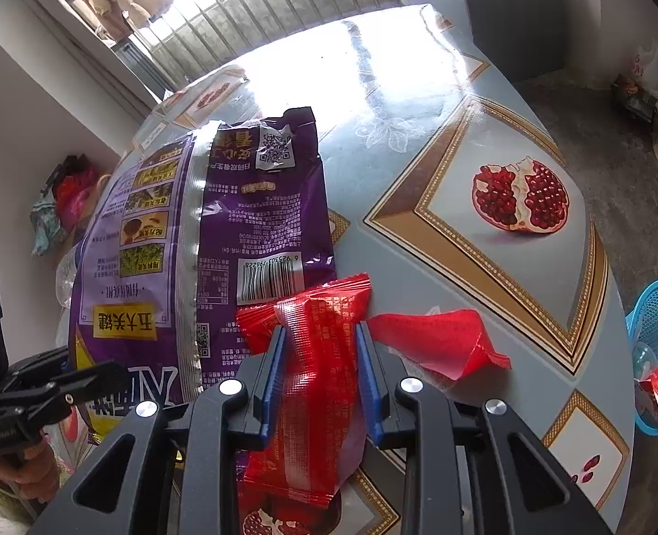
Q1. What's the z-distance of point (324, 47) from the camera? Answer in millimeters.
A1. 293 millimeters.

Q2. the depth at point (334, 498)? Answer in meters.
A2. 0.11 meters.

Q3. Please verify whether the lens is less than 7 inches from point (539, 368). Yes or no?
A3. Yes.

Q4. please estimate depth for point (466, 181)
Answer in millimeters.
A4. 150 millimeters.

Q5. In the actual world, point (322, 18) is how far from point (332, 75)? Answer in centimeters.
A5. 214 centimeters.

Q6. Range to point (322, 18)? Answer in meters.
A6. 1.55 meters.

